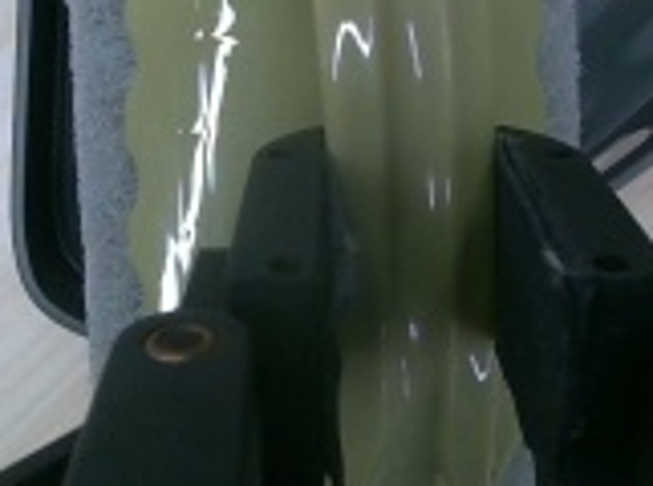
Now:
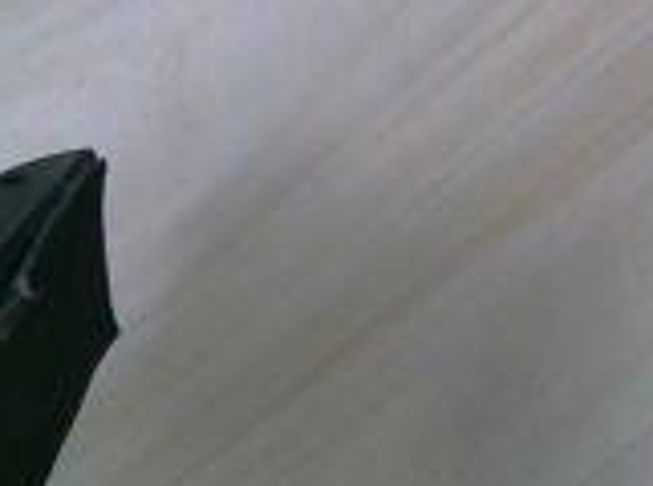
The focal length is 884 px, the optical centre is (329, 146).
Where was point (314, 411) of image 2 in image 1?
out of view
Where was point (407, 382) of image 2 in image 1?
out of view
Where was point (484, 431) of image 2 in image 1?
out of view
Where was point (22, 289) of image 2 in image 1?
on the gripper
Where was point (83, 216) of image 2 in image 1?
on the gripper
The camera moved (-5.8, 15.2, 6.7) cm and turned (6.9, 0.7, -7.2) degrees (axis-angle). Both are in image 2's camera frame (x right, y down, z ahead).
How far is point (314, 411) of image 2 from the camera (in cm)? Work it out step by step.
Same point in image 1: out of view, so can't triangulate
Depth ≈ 15.6 cm
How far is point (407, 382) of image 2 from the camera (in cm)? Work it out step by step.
Same point in image 1: out of view, so can't triangulate
Depth ≈ 15.8 cm
